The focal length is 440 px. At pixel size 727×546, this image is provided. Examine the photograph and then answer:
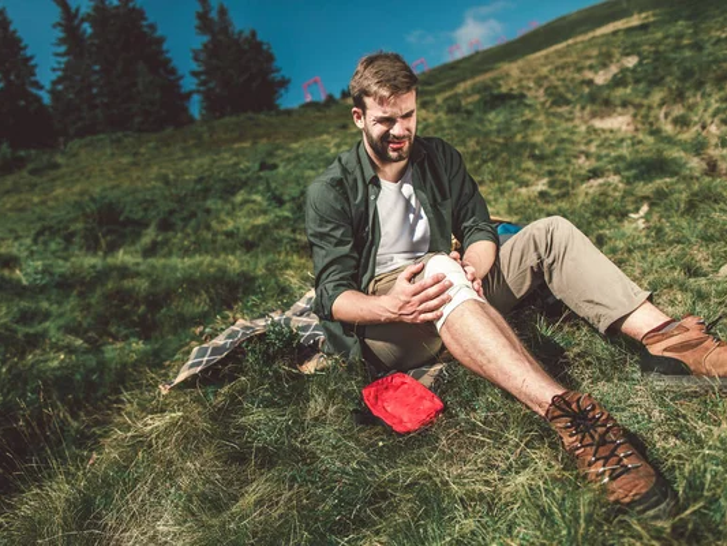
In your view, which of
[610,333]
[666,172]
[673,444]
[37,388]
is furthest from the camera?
[666,172]

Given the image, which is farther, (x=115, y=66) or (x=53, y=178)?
(x=115, y=66)

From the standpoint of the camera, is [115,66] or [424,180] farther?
[115,66]

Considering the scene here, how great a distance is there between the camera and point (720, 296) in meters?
2.53

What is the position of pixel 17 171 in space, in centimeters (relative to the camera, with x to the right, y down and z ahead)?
(-1550, -454, 1916)

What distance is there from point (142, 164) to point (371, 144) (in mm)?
16419

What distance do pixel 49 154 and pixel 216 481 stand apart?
24665 millimetres

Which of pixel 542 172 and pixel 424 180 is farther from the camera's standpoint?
pixel 542 172

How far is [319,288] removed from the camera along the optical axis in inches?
94.6

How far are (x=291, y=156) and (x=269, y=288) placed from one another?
8.31m

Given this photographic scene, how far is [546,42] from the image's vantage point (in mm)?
30090

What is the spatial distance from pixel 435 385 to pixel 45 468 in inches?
93.5

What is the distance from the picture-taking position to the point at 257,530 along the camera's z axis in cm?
170

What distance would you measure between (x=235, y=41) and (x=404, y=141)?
46.8 meters

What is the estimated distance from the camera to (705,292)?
262cm

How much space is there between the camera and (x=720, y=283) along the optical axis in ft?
8.71

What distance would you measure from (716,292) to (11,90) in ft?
159

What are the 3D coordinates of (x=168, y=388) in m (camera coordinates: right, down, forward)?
(-1.23, 0.73, 2.72)

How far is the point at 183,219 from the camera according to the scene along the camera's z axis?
7803mm

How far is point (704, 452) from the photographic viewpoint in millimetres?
1366

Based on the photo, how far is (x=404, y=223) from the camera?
262cm

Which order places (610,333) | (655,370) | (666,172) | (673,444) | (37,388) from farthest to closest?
(666,172), (37,388), (610,333), (655,370), (673,444)

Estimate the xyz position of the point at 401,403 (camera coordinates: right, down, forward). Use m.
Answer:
(0.19, 0.64, 2.17)
